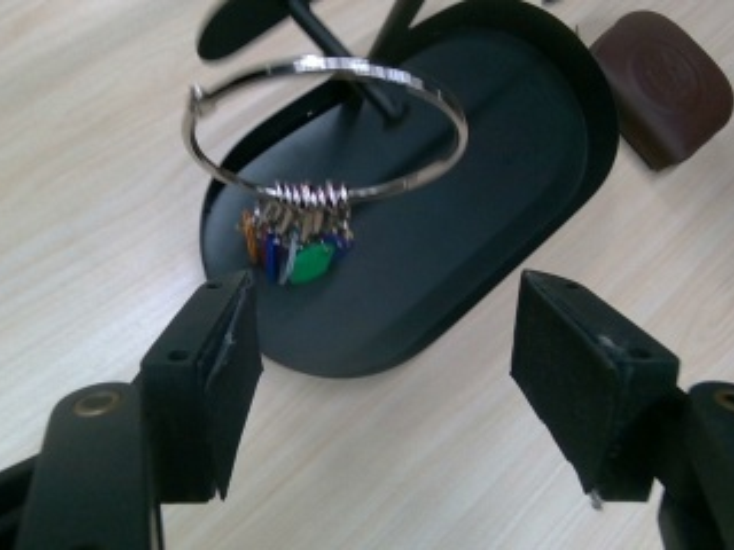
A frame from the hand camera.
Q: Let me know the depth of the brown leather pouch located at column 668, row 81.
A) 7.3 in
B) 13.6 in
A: B)
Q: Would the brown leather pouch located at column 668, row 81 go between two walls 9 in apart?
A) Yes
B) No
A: A)
